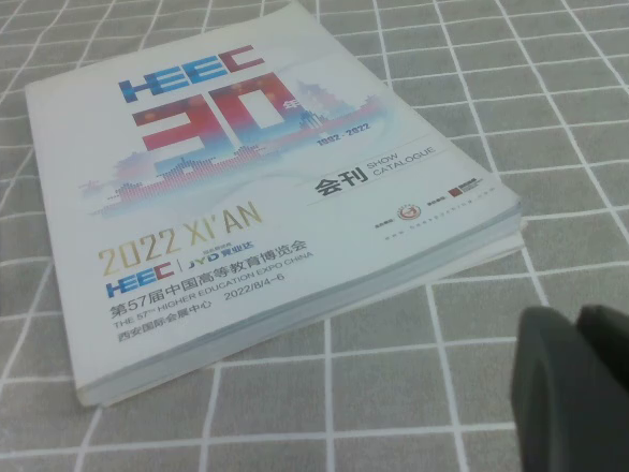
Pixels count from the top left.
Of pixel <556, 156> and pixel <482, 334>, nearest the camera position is pixel <482, 334>.
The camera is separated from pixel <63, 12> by 0.605 m.
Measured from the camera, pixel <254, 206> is 0.339 m away.
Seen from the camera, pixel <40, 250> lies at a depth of 0.357 m.
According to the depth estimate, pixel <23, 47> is 0.556 m from the camera.
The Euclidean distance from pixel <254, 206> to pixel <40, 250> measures 0.122 m.
